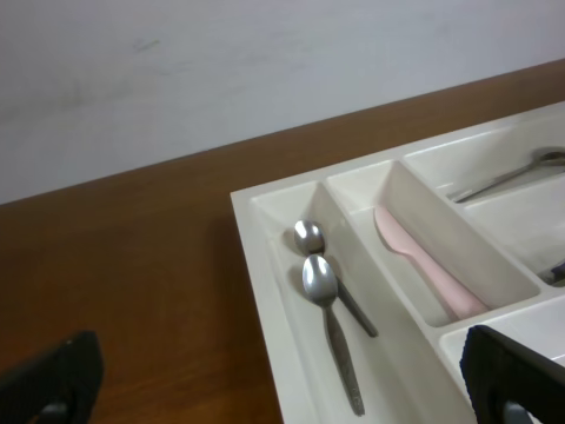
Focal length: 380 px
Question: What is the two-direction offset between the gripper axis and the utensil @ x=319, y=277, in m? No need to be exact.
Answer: right by 0.03 m and down by 0.12 m

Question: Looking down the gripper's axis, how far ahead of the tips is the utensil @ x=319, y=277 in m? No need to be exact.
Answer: 0.19 m

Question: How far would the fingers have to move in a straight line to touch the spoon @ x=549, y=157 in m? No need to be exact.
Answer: 0.43 m

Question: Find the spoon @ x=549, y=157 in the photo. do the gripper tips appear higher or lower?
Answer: lower

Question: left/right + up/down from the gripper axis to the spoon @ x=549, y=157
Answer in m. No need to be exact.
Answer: right by 0.28 m and down by 0.05 m

